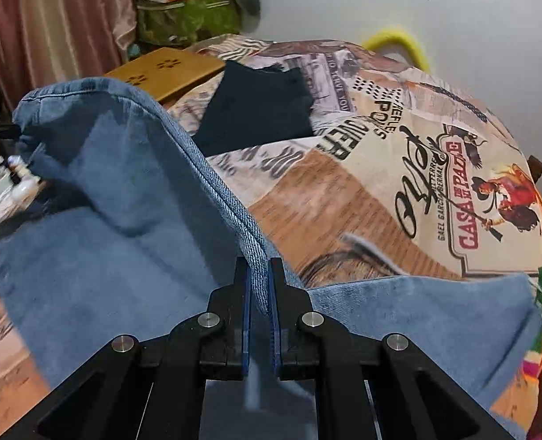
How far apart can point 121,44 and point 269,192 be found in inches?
66.89

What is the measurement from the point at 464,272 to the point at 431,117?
0.351 meters

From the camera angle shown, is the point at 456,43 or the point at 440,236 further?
the point at 456,43

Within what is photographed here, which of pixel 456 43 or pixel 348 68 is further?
pixel 456 43

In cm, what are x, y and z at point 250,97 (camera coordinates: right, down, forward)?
(-4.0, -24.2, 50.1)

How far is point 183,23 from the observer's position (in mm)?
1163

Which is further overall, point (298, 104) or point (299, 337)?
point (298, 104)

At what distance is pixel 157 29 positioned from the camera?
50.26 inches

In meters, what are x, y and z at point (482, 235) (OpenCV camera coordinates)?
(0.336, 0.032, 0.338)

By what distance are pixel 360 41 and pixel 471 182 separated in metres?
1.175

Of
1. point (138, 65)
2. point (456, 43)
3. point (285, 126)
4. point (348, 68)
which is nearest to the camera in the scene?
point (285, 126)

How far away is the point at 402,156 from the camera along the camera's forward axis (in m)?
0.392

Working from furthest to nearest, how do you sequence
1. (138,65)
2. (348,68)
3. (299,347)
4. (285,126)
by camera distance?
(138,65) > (348,68) > (285,126) > (299,347)

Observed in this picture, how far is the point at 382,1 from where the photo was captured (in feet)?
3.093

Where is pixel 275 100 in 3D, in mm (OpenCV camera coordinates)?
(11, -232, 499)

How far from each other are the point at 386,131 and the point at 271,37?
1.448 metres

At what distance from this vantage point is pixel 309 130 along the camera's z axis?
13.99 inches

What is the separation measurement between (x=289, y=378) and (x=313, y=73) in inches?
26.34

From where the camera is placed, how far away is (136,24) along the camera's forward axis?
130.8 centimetres

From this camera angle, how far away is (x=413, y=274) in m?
0.308

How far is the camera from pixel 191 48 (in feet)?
2.951

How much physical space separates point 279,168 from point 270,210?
0.185ft

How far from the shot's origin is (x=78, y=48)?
1.046 meters
